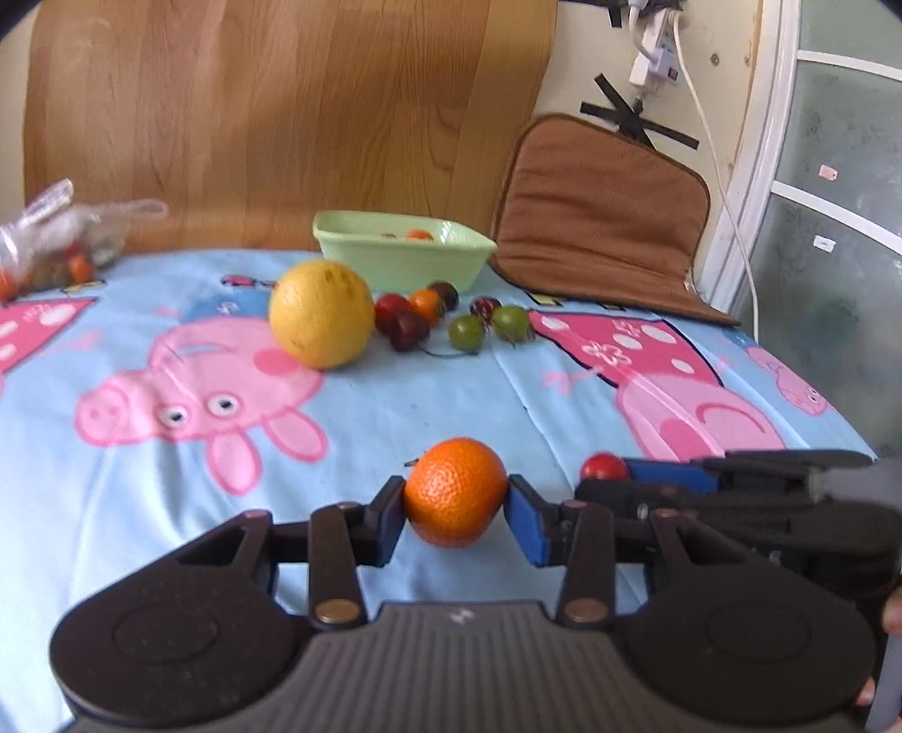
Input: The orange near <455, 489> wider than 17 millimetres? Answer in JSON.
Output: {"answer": true}
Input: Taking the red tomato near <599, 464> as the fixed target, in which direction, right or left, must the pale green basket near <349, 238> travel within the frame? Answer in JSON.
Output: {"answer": "right"}
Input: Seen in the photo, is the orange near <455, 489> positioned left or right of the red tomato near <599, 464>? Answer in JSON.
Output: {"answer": "left"}
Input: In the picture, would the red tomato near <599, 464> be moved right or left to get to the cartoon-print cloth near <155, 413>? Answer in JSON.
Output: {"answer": "left"}
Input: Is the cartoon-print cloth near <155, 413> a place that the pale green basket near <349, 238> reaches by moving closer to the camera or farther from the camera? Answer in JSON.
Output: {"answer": "closer"}
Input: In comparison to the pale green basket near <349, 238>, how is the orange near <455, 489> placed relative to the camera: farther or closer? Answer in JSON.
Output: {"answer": "closer"}
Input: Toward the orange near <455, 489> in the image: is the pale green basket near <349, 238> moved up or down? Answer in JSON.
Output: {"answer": "down"}
